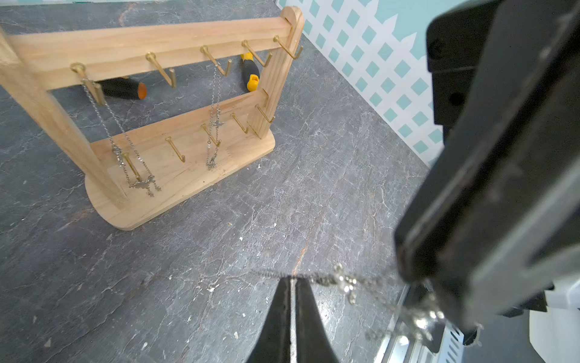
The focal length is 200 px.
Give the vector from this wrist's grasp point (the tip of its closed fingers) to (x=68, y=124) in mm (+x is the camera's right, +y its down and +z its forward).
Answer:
(-147, -82, 38)

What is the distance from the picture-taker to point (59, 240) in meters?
0.211

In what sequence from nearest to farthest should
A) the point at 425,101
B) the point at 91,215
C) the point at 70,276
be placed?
the point at 70,276 → the point at 91,215 → the point at 425,101

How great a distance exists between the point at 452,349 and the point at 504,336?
14.7 cm

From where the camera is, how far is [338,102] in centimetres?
50.5

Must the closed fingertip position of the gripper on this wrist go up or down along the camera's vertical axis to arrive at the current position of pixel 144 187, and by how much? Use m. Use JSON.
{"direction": "up", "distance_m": 0.038}

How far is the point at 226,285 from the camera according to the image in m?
0.249

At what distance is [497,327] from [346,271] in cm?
32.9

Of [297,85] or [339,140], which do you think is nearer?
[339,140]

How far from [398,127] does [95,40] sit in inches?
25.25

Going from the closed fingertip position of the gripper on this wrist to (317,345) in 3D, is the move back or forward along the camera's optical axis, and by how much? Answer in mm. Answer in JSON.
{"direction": "back", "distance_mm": 36}

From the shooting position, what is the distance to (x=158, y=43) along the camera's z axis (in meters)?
0.140

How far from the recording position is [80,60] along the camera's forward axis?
117mm

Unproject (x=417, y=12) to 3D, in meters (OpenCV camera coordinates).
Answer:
(0.276, -0.338, 0.449)

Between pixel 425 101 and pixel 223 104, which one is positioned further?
pixel 425 101

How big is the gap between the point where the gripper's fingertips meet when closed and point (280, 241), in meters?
0.207

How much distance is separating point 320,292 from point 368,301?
8.2 cm

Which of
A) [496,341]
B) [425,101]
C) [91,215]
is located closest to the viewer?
[91,215]

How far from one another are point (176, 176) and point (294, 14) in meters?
0.231

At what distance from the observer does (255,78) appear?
15.30 inches

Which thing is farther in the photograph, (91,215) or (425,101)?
(425,101)

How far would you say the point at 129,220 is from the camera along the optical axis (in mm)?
231

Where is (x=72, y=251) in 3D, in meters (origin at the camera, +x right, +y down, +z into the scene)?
(-0.229, 0.074, 0.211)

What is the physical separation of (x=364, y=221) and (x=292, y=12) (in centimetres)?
31.6

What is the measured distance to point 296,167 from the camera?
0.368 m

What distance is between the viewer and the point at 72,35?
11.6 cm

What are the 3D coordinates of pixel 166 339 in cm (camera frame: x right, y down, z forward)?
(-13.0, 15.8, 20.9)
